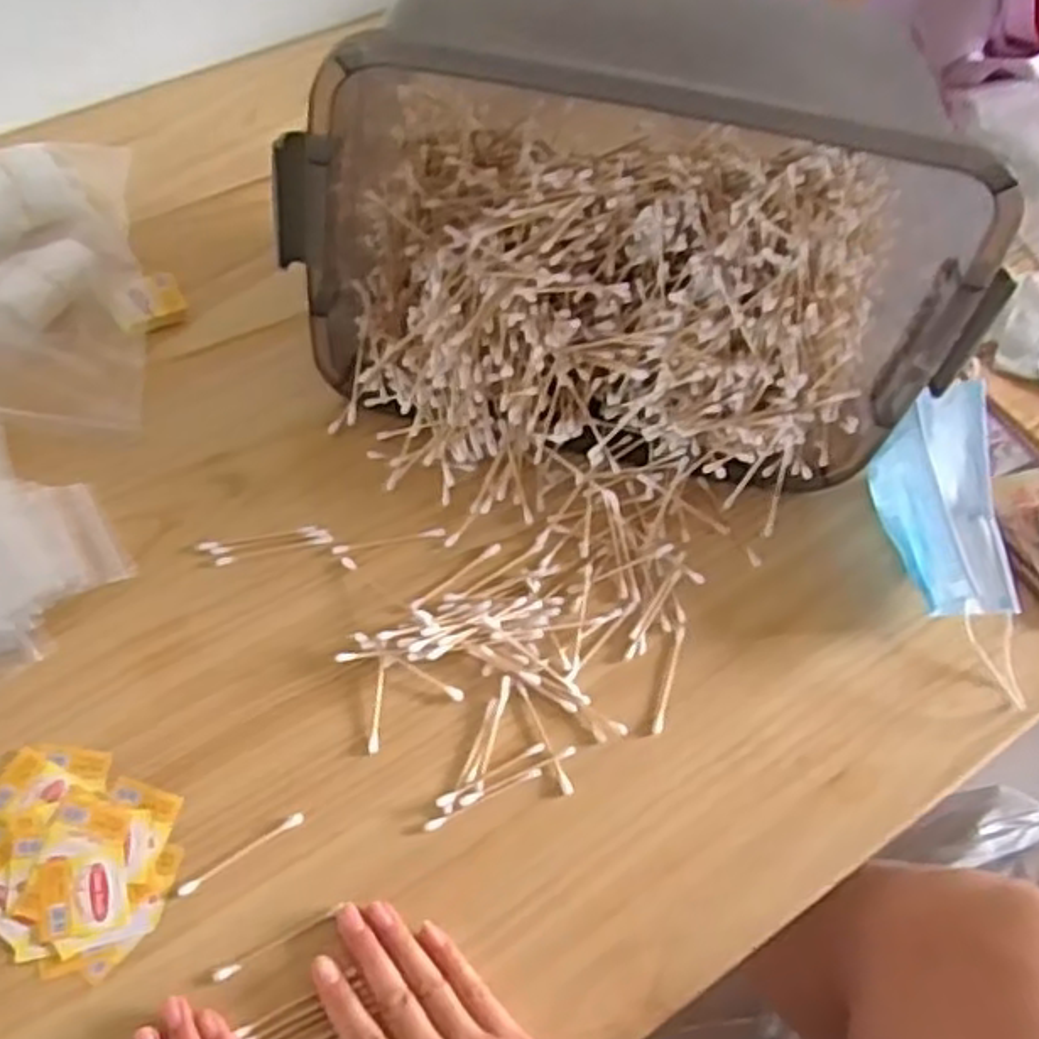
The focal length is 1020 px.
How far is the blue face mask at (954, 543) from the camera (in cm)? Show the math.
Edges: (960, 379), (1015, 709)
Actual size: about 21.1 cm
Size in pixels = sqrt((1015 - 960)^2 + (709 - 379)^2) = 335 px
Depth = focal length * actual size / size in pixels = 1020 * 21.1 / 335 = 64.2 cm
